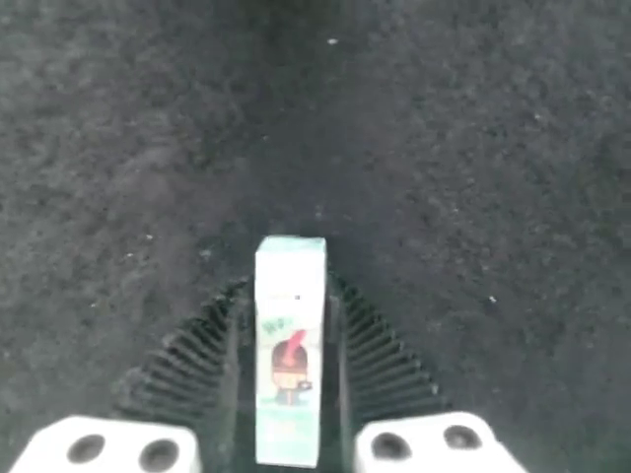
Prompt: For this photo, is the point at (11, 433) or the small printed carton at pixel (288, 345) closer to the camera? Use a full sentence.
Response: Comparing the point at (11, 433) with the small printed carton at pixel (288, 345), the nearer to the camera is the small printed carton at pixel (288, 345).

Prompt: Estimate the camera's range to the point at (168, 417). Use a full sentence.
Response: By my estimate, the point at (168, 417) is 9 centimeters from the camera.

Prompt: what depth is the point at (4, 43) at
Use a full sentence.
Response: Relative to the camera, the point at (4, 43) sits at a depth of 13 centimeters.

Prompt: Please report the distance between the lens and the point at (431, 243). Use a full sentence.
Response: From the viewpoint of this photo, the point at (431, 243) is 14 centimeters away.

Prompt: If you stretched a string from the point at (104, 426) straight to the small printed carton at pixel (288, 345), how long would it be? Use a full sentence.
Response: The distance of the point at (104, 426) from the small printed carton at pixel (288, 345) is about 5 centimeters.

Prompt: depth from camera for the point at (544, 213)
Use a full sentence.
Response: Seen from the camera, the point at (544, 213) lies at a depth of 13 centimeters.

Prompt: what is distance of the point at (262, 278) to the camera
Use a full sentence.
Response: Measured from the camera, the point at (262, 278) is 12 centimeters away.

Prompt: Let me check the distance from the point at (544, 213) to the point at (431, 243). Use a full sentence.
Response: The distance of the point at (544, 213) from the point at (431, 243) is about 3 centimeters.

